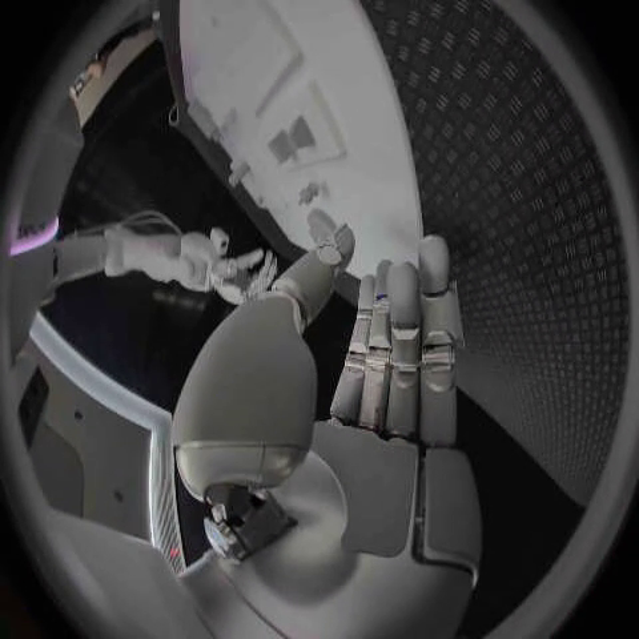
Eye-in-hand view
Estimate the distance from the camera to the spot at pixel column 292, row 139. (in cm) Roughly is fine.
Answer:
11 centimetres
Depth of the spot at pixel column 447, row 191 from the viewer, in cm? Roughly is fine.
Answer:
8 centimetres
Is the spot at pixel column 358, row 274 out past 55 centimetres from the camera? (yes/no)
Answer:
No
